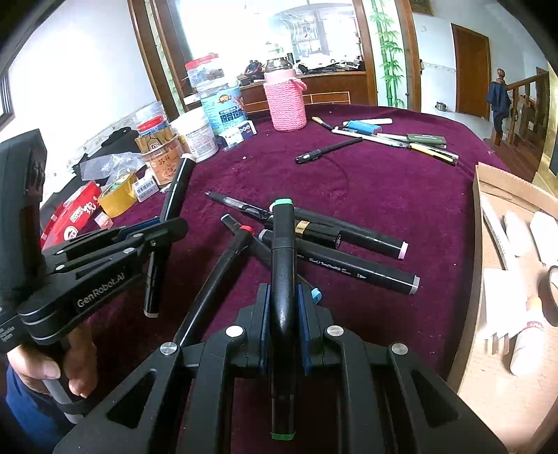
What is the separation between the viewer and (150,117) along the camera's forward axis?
14.32 inches

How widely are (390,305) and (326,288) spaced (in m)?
0.053

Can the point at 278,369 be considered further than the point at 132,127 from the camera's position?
No

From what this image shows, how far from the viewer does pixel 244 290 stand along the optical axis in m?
0.176

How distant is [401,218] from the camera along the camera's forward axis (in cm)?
19.5

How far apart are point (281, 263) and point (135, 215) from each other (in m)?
0.340

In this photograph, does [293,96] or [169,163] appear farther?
[293,96]

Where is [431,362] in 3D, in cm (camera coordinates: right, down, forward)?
(10.1, 8.4, 9.8)

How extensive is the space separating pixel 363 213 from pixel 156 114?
1.551 feet

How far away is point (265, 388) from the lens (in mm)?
116

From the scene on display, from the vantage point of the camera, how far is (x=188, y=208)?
0.951 feet

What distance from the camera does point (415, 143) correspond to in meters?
0.294

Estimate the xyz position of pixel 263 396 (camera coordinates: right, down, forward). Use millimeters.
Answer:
(-11, 105, 112)

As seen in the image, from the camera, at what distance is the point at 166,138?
1.057 feet

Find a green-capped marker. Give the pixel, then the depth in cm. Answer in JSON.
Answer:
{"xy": [283, 238], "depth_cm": 12.4}

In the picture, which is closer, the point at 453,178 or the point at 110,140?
the point at 453,178

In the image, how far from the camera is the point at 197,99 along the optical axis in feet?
3.668

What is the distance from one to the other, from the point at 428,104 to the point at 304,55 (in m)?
3.774
